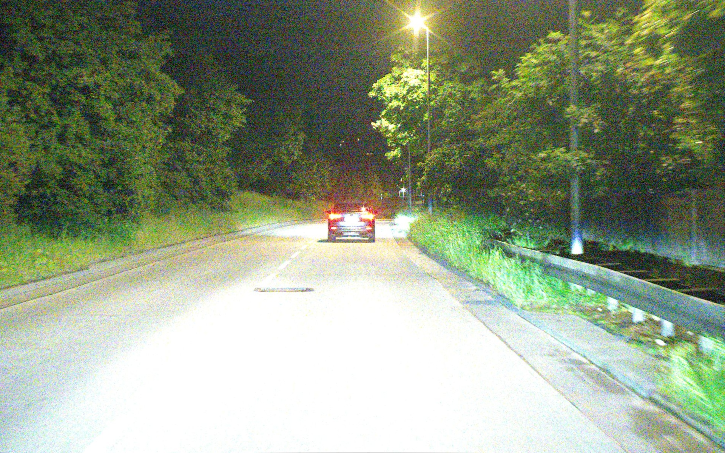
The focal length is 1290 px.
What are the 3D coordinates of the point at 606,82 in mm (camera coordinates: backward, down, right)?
(-16738, -1797, 3191)

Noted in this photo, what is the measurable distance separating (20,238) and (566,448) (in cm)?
1885

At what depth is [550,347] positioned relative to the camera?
13.0m

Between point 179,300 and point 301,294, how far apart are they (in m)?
2.04

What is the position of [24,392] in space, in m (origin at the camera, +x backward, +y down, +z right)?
(-9.97, 1.31, -2.59)

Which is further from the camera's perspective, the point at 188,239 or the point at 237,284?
the point at 188,239

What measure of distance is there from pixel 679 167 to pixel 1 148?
1167 centimetres

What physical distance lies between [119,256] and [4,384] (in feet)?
62.7

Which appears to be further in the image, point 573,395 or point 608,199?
point 608,199

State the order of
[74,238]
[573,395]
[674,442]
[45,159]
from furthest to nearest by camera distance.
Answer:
1. [74,238]
2. [45,159]
3. [573,395]
4. [674,442]

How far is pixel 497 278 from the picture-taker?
72.3 feet

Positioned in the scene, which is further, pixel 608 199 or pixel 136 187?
pixel 136 187

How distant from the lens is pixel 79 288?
2159cm

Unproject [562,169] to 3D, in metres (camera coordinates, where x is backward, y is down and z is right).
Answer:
(-19.43, -0.78, 3.04)

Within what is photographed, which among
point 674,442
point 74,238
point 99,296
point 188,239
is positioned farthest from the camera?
point 188,239

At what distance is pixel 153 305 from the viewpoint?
18.0m

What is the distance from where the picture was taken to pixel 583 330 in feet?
45.7

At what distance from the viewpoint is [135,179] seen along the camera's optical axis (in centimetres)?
3090

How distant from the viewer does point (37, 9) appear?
30256mm

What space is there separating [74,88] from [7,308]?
1367cm

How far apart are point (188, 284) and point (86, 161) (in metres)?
8.35

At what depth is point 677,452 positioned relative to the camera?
785cm

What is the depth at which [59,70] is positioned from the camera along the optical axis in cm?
2949
